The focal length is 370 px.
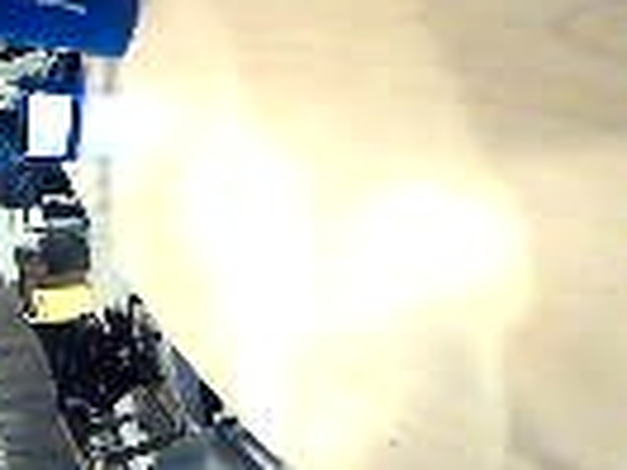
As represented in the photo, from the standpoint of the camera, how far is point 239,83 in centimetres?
19.0

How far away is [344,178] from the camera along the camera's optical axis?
149 mm

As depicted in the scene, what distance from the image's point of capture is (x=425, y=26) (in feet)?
0.36

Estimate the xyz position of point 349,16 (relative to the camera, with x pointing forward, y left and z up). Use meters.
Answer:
(0.133, -0.015, 0.089)

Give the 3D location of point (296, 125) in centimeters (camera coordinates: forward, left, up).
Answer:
(16.4, 0.8, 4.9)

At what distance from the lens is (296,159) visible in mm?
166

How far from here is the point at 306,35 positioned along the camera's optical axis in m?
0.15

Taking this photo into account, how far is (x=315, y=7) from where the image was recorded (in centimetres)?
14.4

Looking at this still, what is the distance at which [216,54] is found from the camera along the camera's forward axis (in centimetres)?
20.6

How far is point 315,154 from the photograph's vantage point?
158 millimetres

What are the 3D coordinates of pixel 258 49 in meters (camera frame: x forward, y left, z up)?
(0.176, 0.030, 0.096)

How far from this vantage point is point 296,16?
153 millimetres
